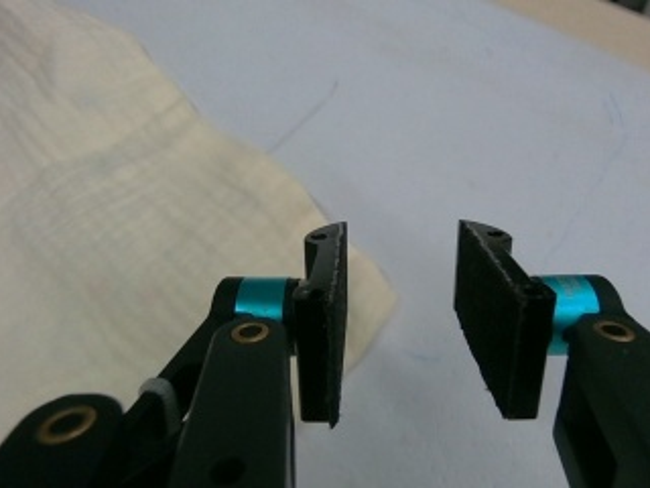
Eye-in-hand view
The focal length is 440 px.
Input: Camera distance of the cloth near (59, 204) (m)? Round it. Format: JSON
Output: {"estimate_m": 0.20}
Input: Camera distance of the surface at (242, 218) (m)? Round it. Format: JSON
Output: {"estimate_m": 0.19}
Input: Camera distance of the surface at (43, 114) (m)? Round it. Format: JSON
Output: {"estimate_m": 0.23}
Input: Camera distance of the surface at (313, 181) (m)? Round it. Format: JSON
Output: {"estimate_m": 0.20}
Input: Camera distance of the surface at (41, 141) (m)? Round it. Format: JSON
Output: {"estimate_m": 0.22}
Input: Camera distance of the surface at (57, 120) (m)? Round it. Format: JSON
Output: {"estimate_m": 0.23}
